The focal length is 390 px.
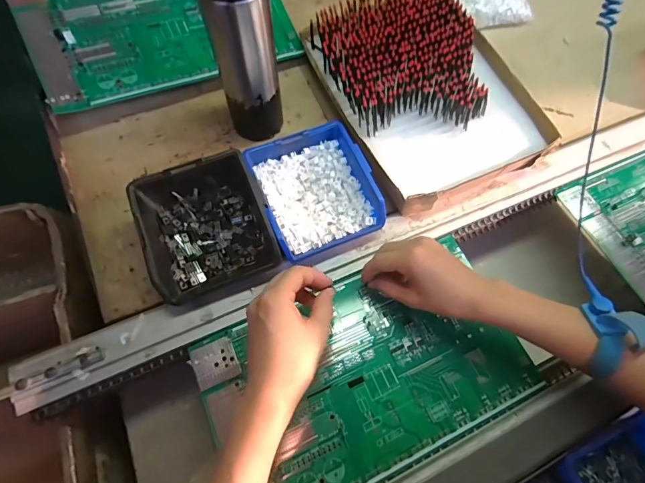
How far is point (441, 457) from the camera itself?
1.127 ft

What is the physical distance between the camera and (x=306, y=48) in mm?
530

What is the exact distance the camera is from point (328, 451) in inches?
14.06

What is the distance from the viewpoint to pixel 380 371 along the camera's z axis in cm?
38.6

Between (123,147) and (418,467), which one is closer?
(418,467)

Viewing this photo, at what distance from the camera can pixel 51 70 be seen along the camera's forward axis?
46.5 centimetres

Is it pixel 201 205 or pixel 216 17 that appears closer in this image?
pixel 216 17

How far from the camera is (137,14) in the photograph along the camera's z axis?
1.641ft

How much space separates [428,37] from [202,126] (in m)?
0.308

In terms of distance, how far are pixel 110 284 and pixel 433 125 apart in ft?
1.361

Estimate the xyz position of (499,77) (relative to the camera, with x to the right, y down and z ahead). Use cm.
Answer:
(24.0, -22.2, 50.2)

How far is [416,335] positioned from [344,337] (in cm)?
7.5

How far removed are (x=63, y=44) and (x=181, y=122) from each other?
14.4 centimetres

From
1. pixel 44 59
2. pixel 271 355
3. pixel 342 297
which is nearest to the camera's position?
pixel 271 355

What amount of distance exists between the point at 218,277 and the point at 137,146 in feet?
0.691

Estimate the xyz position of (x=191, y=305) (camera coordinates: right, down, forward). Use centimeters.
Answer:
(-12.9, 6.4, 40.9)

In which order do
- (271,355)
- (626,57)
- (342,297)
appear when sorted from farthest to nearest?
(626,57) → (342,297) → (271,355)

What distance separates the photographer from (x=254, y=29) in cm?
37.8

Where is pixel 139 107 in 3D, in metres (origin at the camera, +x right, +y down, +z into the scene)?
(-0.229, -0.171, 0.521)

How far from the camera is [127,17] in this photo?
0.497 metres

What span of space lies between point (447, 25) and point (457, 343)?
0.396 metres

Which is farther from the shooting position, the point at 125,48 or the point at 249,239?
the point at 125,48

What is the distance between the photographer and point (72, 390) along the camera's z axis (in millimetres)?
386
